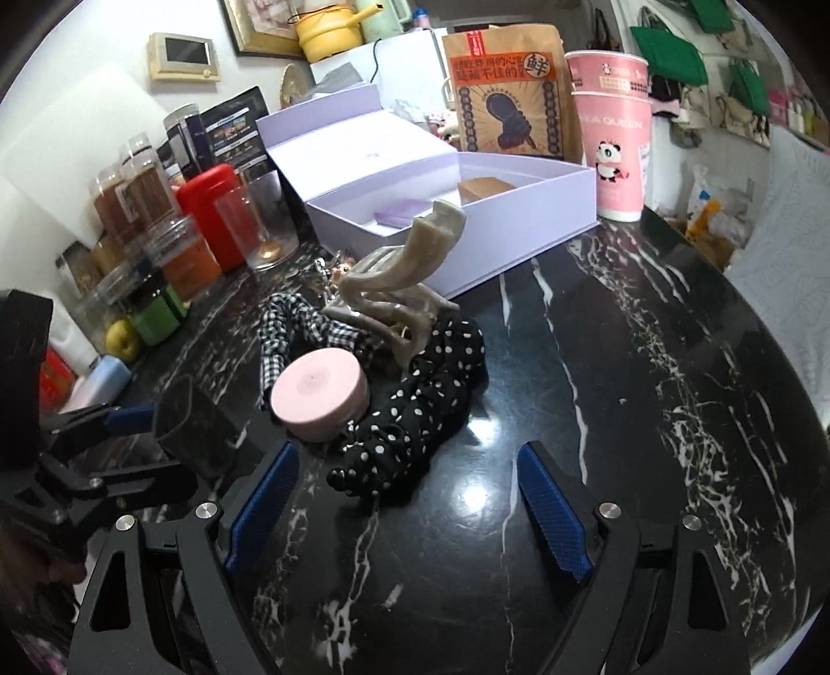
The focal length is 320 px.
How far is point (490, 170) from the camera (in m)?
0.340
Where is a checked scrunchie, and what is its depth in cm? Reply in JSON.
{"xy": [291, 322], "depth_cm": 20.6}
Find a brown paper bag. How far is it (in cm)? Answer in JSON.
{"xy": [509, 89], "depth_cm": 27.6}
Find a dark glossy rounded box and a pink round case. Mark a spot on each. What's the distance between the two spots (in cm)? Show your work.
Dark glossy rounded box: pixel (203, 421), depth ~ 13.5 cm
Pink round case: pixel (322, 395), depth ~ 14.4 cm
Difference in the image plane ~ 6.5 cm
Depth difference = 14.4 - 13.5 = 0.9 cm
Straight-line distance = sqrt(difference in the image plane**2 + depth difference**2) = sqrt(6.5**2 + 0.9**2) = 6.6 cm
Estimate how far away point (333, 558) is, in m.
0.106
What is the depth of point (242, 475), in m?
0.145
